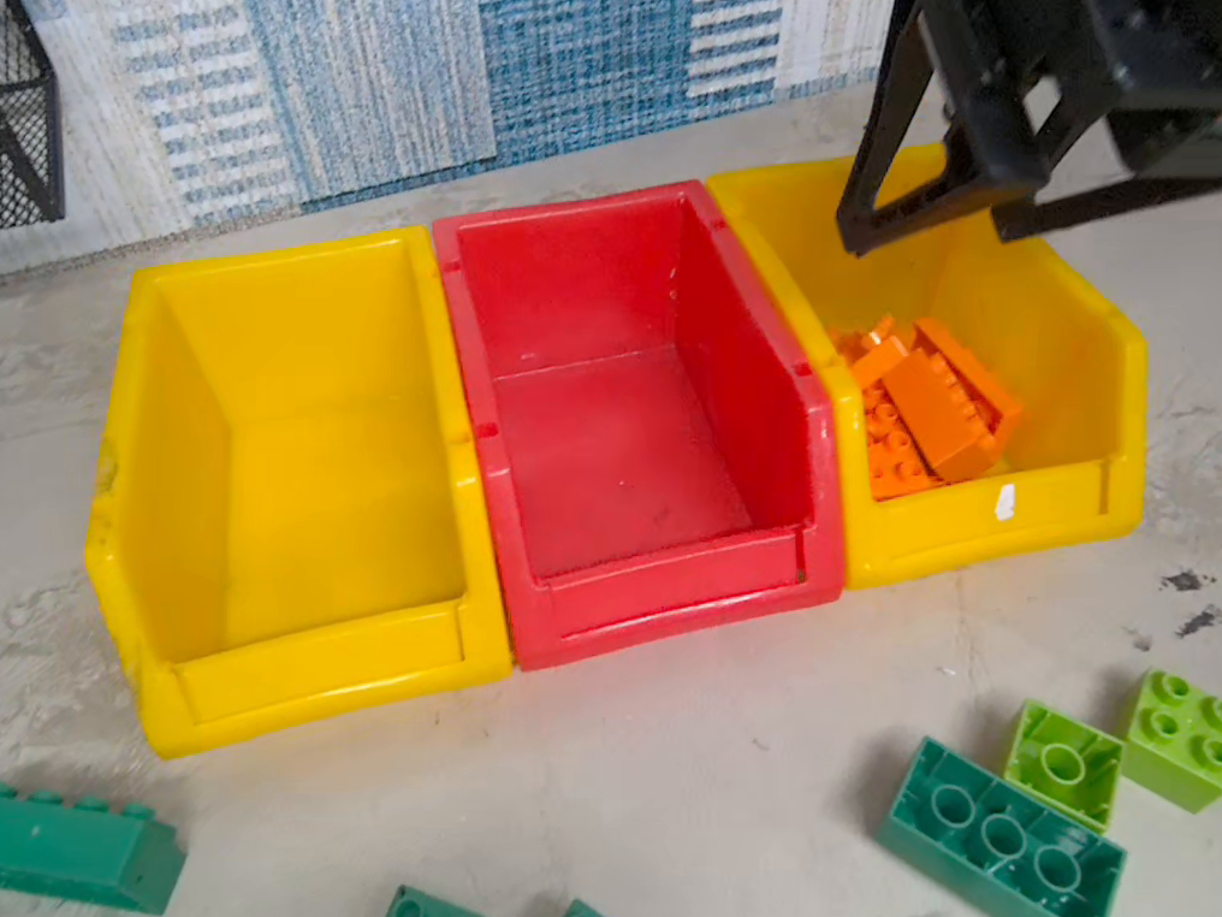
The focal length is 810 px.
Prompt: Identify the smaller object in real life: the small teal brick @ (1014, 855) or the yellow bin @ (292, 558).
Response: The small teal brick

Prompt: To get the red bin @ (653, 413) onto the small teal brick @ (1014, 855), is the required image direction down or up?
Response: Down

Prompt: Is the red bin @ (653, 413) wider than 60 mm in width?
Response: Yes

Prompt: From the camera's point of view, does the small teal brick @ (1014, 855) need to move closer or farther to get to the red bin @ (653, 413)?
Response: Farther

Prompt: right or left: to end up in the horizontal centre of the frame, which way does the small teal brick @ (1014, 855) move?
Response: Left

